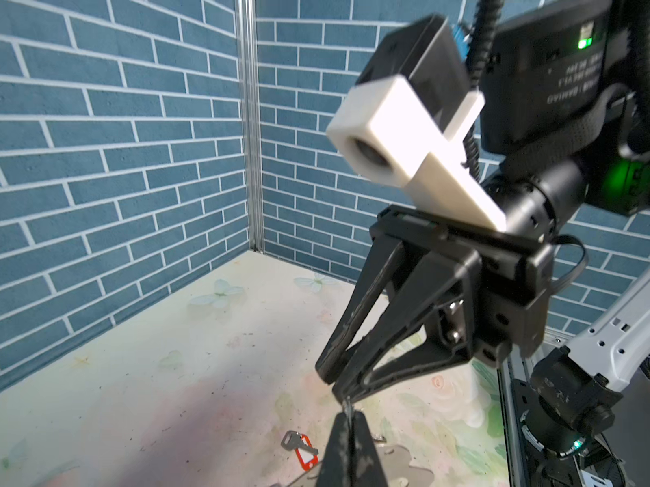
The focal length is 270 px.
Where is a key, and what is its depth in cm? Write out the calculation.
Position in the image: (291, 442)
Edge pixels: (283, 438), (317, 449)
Apparent span = √((317 − 283)² + (449 − 438)²) = 36 px
Real span ≈ 5.1 cm
Distance = focal length × real span ÷ apparent span = 270 × 5.1 ÷ 36 = 38.2 cm
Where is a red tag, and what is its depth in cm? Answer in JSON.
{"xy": [308, 460], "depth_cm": 37.0}
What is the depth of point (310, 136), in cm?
70.2
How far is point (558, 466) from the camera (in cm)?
38.7
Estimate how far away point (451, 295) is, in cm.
11.9
